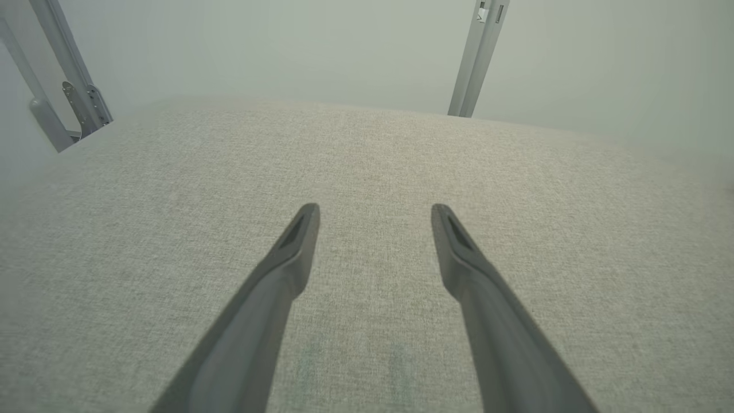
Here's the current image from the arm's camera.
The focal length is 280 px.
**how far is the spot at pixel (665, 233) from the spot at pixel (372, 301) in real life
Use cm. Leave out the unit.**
26.4

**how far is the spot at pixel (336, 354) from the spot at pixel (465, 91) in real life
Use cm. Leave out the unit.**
68.2

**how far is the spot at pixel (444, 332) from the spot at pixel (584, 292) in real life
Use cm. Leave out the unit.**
10.4

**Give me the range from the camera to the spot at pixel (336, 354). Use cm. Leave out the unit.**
14.6

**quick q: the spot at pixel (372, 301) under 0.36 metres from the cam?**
yes

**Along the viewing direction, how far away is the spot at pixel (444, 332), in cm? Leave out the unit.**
15.8

